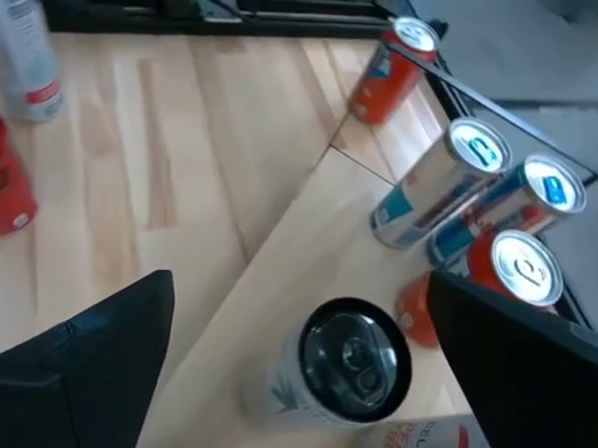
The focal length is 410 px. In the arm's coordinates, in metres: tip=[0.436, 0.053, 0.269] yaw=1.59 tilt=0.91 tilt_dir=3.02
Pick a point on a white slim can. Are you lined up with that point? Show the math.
White slim can: pixel (353, 358)
Spot straight below the gripper: (231, 401)
Gap right in the picture: about 0.040 m
Gap up in the picture: about 0.001 m
Picture right, in the arm's axes = (cos(yaw), sin(yaw)) = (cos(1.59), sin(1.59)) = (-0.019, 1.000)
Picture up, in the arm's axes = (-sin(yaw), cos(yaw)) = (-1.000, -0.019)
Move = gap right * picture right + gap up * picture up = 0.040 * (-0.019, 1.000) + 0.001 * (-1.000, -0.019) = (-0.002, 0.040) m
Goal = tip + move = (0.436, 0.053) + (-0.002, 0.040) = (0.434, 0.093) m
Distance to move = sqrt((-0.002)^2 + 0.040^2) = 0.040 m
Lined up (within 0.02 m)? 0.040 >= 0.02, so no
